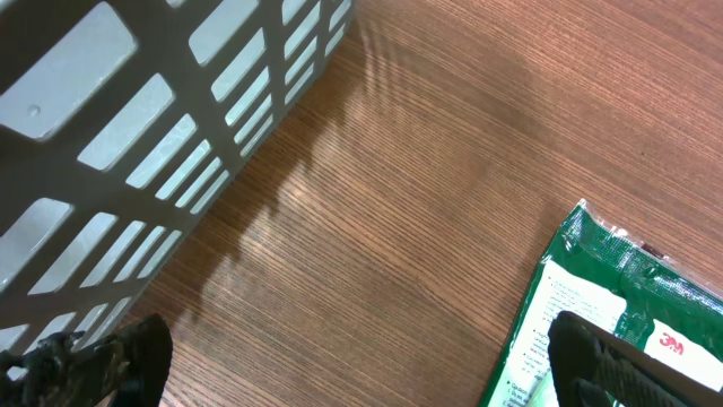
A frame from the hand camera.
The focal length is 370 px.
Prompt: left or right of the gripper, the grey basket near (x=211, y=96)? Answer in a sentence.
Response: The side of the gripper that the grey basket near (x=211, y=96) is on is the left.

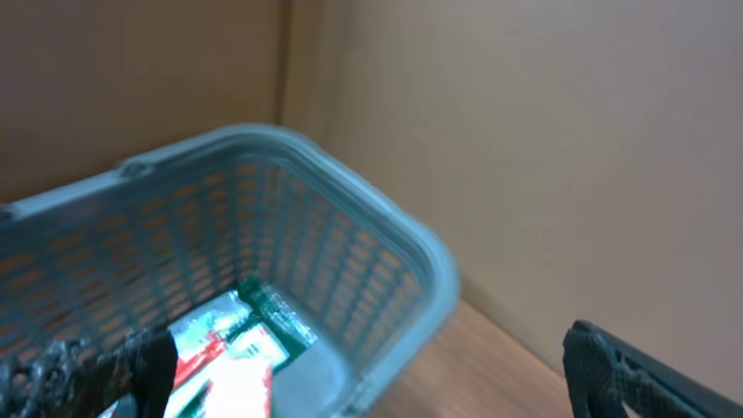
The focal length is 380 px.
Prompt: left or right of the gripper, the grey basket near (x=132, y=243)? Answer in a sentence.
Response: The side of the gripper that the grey basket near (x=132, y=243) is on is the left.

